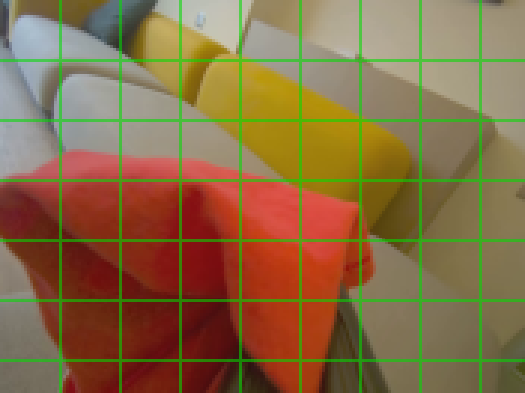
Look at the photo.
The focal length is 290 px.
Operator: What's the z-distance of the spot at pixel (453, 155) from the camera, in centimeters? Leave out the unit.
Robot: 98.3
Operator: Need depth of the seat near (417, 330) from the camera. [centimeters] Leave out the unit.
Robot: 54.4
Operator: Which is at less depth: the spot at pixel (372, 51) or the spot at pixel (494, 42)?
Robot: spot at pixel (494, 42)
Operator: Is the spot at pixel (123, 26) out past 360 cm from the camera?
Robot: no
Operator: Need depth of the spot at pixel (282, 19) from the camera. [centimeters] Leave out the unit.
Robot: 196.0
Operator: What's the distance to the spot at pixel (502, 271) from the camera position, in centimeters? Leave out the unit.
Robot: 108.4
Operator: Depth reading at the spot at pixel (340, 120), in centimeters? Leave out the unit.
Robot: 101.2
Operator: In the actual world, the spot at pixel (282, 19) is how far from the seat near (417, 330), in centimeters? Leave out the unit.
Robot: 206.7
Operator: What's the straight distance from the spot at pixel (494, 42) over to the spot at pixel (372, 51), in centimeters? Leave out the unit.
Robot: 58.5
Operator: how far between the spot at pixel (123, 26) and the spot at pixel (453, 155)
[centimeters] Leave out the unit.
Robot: 210.3
